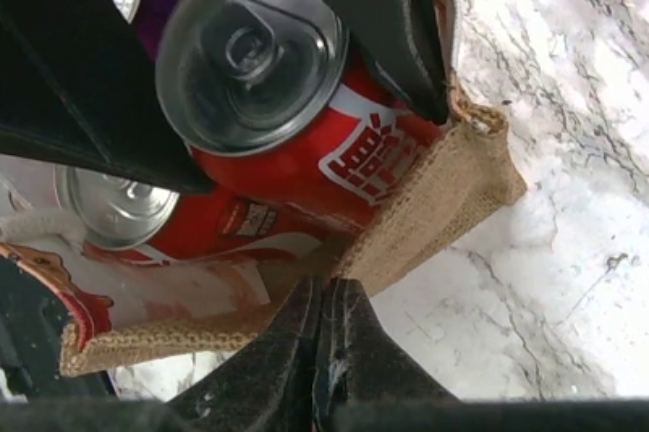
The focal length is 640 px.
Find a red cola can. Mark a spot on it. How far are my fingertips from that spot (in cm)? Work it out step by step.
Where the fingertips would meet: pixel (328, 288), depth ≈ 14.9 cm
Red cola can: pixel (280, 117), depth ≈ 14.8 cm
Ahead = object depth - fingertip depth = 14.8 - 14.9 = -0.1 cm
Right of the fingertips ≈ -1.1 cm
Down from the fingertips ≈ -4.0 cm
Straight-line distance = sqrt(ahead^2 + right^2 + down^2) = sqrt((-0.1)^2 + (-1.1)^2 + (-4.0)^2) = 4.1 cm
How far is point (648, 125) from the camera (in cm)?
27.6
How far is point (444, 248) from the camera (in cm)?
29.4
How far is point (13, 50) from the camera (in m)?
0.136
